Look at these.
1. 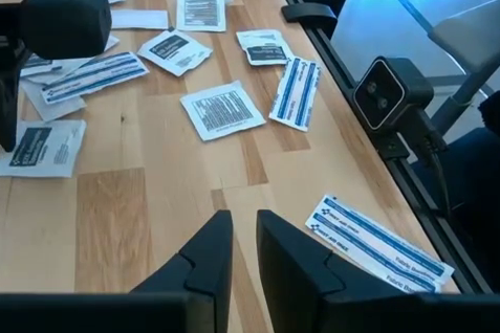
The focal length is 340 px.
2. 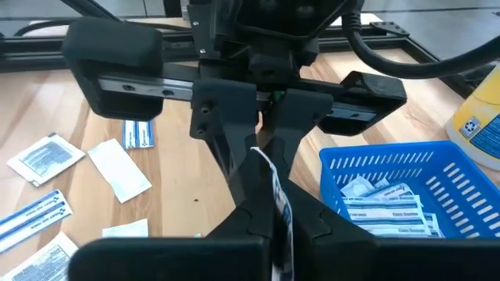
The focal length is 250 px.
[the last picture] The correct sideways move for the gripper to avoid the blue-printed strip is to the right.
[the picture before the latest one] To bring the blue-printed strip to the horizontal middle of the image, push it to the left.
